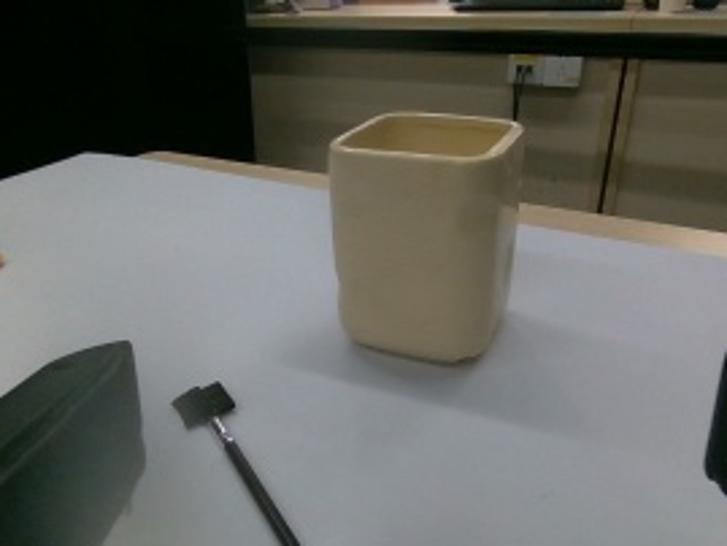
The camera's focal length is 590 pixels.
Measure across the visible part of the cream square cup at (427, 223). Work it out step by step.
Actual size ~ 13.3 cm
Opposite edges: (427, 114), (427, 358)
Size in pixels = 358 - 114 = 244 px
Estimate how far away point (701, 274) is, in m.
0.386
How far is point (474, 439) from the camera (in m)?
0.259
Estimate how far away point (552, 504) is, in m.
0.226
